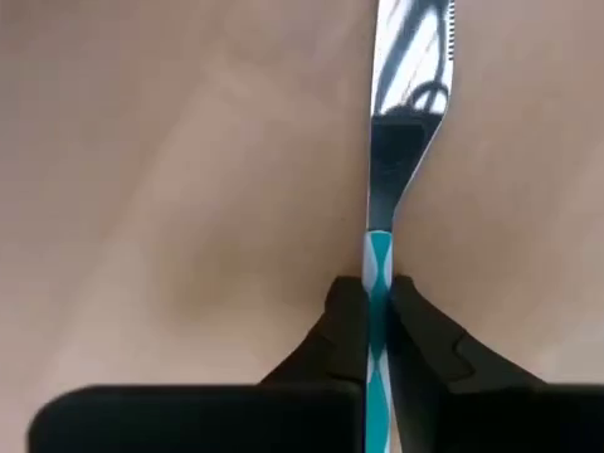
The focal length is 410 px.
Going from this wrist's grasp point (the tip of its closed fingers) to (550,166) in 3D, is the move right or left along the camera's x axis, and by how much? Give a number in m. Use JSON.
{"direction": "right", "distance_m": 0.030}

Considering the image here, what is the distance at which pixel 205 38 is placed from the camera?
0.078 metres

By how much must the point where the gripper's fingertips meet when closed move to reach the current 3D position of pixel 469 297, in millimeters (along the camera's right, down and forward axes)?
(16, -4, -21)

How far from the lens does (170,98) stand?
0.266 ft

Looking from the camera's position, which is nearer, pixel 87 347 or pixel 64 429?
pixel 64 429

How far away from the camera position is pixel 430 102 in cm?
7.8

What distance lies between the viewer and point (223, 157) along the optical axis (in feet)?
0.272

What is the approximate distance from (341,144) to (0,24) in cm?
6.6

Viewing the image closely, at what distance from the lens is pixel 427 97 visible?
78 millimetres

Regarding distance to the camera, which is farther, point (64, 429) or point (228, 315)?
point (228, 315)

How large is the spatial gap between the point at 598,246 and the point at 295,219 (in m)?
0.066

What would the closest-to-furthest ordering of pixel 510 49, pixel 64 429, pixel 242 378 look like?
pixel 64 429
pixel 510 49
pixel 242 378

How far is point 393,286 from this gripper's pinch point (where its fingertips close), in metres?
0.021

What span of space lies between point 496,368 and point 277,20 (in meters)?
0.071

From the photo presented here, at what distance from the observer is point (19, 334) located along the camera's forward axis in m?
0.096

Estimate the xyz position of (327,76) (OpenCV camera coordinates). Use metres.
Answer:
(0.005, -0.029, 0.078)

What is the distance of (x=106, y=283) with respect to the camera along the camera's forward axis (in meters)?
0.091

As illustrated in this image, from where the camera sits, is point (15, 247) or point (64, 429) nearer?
point (64, 429)

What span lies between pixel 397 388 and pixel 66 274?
0.075 meters

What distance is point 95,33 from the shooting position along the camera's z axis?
7.9 centimetres

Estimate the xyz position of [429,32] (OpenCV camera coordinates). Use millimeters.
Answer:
(24, -37, 75)

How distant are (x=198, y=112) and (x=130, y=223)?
1.06 inches

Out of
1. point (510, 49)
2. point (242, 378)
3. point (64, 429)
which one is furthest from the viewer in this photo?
point (242, 378)

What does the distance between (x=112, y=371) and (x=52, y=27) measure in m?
0.072

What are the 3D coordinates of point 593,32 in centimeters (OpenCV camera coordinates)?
(5.6, -3.7, 7.3)

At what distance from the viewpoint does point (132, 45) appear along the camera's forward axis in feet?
0.260
